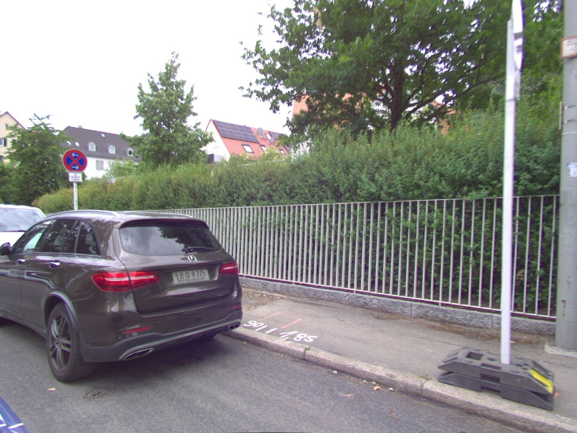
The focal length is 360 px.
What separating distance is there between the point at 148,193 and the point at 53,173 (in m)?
36.4

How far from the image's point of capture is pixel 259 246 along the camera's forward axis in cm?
727

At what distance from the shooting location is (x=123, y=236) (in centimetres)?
330

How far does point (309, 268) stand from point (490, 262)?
311cm

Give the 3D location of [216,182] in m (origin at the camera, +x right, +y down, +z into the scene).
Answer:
(-1.68, -0.77, 8.34)

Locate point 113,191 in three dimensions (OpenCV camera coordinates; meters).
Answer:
(-5.82, -0.82, 11.69)

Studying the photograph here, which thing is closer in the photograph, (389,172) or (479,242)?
(479,242)

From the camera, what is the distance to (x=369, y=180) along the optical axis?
579 centimetres

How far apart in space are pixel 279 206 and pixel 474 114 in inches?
138

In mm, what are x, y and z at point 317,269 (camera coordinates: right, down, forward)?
(562, 988, 6935)

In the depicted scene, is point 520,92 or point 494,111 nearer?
point 520,92

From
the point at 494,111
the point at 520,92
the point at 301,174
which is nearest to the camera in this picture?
the point at 520,92

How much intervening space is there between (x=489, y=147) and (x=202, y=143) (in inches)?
568

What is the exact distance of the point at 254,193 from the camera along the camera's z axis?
25.8 ft

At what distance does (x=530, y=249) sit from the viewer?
4.63 meters

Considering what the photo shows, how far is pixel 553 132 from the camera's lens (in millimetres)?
4691

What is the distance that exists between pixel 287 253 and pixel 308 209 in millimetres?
1003

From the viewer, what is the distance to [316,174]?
6653mm

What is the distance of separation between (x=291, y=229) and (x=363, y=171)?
5.67 feet

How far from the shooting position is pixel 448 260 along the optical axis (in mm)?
5277

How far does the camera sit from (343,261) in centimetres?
661

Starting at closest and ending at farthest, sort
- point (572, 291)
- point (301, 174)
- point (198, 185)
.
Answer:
1. point (572, 291)
2. point (301, 174)
3. point (198, 185)

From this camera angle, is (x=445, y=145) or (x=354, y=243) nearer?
(x=445, y=145)
